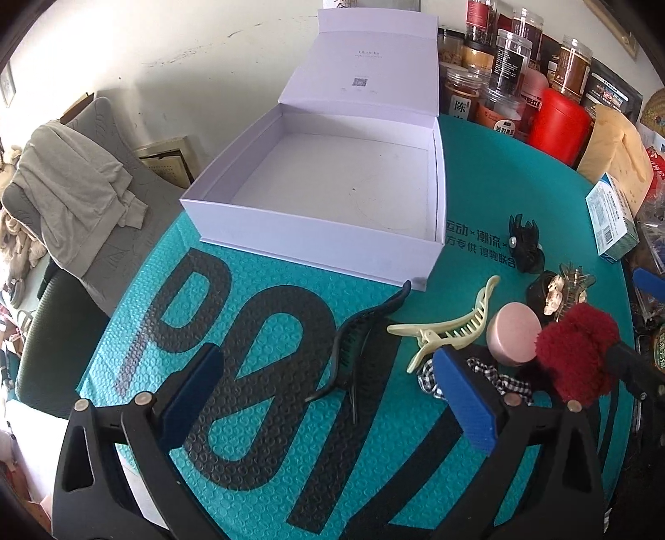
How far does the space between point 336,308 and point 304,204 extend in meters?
0.12

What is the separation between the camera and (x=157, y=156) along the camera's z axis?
702 mm

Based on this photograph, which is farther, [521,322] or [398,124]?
[398,124]

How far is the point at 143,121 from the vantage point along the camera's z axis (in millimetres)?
591

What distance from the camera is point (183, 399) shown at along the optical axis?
0.229ft

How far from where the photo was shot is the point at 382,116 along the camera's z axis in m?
0.30

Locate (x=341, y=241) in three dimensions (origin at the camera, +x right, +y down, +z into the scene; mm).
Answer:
(10, -19, 188)

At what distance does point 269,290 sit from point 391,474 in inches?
6.91

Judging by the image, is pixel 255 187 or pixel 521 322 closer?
pixel 521 322

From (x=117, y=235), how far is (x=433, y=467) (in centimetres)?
83.7

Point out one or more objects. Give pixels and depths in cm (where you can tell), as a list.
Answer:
- pink round case (513, 337): 15.3 cm
- red fluffy scrunchie (578, 353)
- open lavender box (316, 233): 18.8 cm
- long black clip (358, 332): 18.9 cm
- checked scrunchie (499, 378): 13.5 cm

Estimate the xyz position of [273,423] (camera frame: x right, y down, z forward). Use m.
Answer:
(-0.039, 0.111, 0.154)

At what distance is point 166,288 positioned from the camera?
0.732ft

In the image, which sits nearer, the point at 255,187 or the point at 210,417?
the point at 210,417

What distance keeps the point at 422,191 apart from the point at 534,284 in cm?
16.0

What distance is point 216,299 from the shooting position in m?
0.21

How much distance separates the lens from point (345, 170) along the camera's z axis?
29.6 centimetres

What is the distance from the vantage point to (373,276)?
8.37 inches
